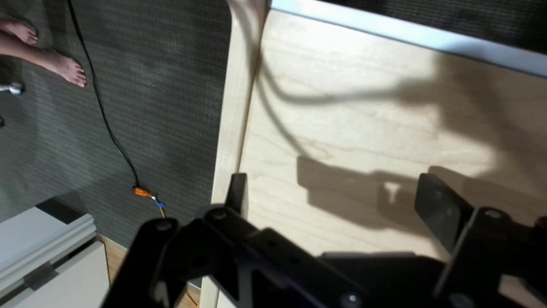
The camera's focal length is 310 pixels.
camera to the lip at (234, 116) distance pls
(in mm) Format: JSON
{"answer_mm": 214}
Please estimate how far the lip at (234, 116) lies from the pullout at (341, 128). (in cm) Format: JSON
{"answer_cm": 7.3}
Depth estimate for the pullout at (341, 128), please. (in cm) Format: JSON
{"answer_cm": 18.9}
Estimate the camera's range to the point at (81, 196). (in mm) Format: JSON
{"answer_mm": 1705}
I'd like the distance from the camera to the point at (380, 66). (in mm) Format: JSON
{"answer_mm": 168}
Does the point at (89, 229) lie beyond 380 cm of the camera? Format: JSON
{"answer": false}
